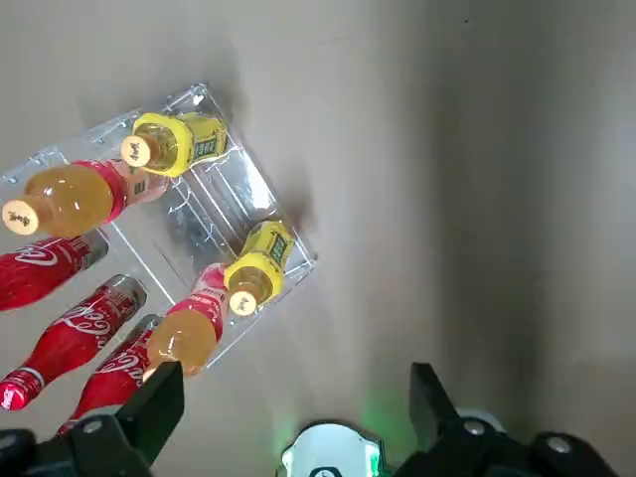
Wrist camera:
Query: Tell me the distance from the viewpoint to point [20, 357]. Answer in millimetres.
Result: It's roughly 712 mm from the lens.
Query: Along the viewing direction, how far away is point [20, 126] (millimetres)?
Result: Close to 570 mm.
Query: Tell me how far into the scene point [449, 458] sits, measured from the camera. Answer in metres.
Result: 0.081 m.
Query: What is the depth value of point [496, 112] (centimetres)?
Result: Estimated at 53.6 cm.
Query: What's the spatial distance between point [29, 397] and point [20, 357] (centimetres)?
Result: roughly 51.7 cm
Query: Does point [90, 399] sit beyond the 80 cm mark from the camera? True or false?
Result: false
